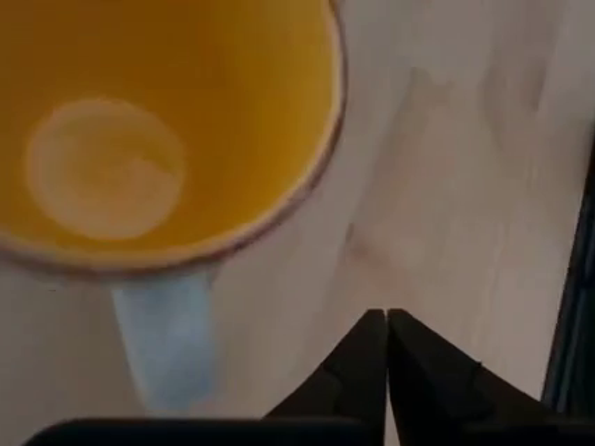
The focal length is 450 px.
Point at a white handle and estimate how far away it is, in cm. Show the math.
Pixel: (166, 335)
Endpoints: (125, 349), (212, 338)
Size in the image = sqrt((212 - 125)^2 + (349 - 338)^2) = 88 px
True size: about 3.1 cm
Distance from the camera = focal length * true size / size in the image = 450 * 3.1 / 88 = 15.9 cm
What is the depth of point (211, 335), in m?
0.177
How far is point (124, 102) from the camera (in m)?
0.165
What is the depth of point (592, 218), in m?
0.302
